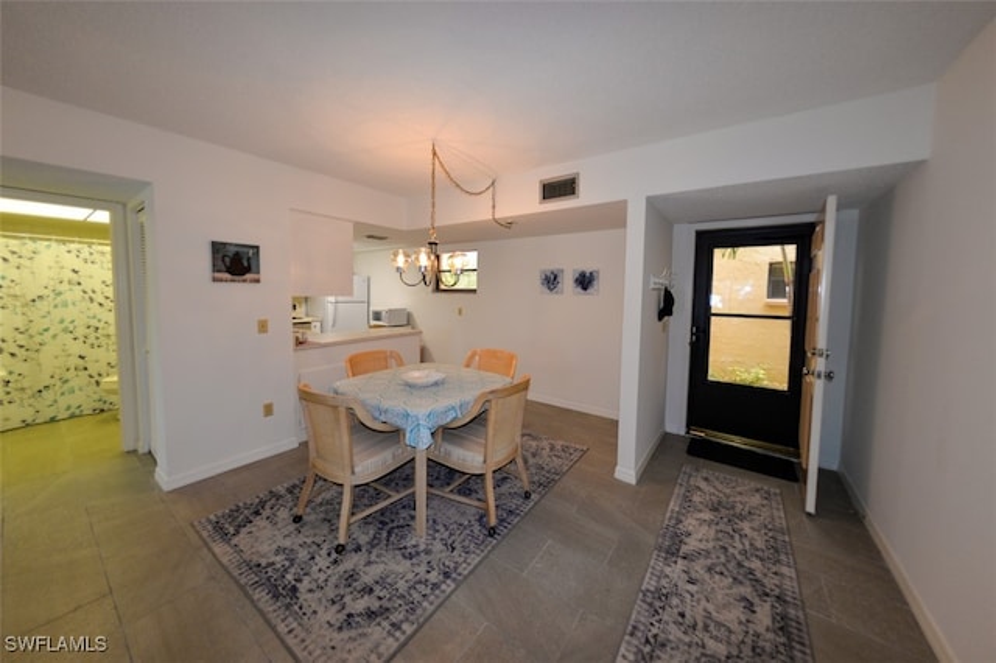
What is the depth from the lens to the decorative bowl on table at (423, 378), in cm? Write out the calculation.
Opposite edges: (401, 376), (445, 376)
True size across the view ≈ 31.6 cm
Size in pixels = 445 - 401 = 44 px
Focal length ≈ 360 px
Depth = focal length × true size / size in pixels = 360 × 31.6 / 44 = 258.5 cm
